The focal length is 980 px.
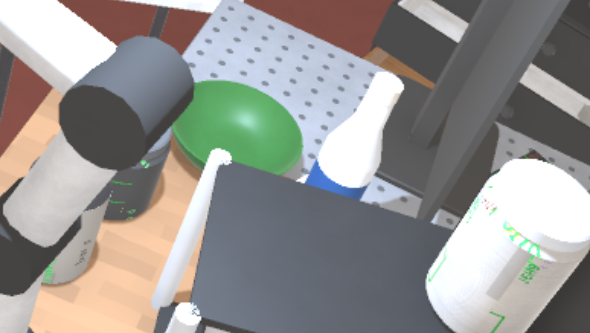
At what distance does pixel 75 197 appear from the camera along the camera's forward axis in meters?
0.656

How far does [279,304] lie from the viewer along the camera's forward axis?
2.404 feet

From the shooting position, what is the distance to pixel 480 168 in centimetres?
126.2

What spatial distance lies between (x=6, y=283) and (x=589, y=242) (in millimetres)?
418

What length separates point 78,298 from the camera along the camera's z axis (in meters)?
0.925

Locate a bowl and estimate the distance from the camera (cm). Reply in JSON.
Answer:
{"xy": [238, 127], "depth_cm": 116.0}

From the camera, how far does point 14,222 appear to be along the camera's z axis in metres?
0.686

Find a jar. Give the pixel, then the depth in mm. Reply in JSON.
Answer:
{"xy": [511, 252], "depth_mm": 703}

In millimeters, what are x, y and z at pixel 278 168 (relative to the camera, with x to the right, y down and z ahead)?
(-19, 2, 1112)

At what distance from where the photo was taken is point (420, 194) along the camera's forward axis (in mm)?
1189

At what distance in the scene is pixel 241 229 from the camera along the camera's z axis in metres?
0.772

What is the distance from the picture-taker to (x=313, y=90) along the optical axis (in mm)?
1274

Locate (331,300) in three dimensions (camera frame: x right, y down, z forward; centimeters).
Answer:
(2.8, 10.1, 75.3)

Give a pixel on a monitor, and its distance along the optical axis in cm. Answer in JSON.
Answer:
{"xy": [497, 40], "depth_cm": 106.9}
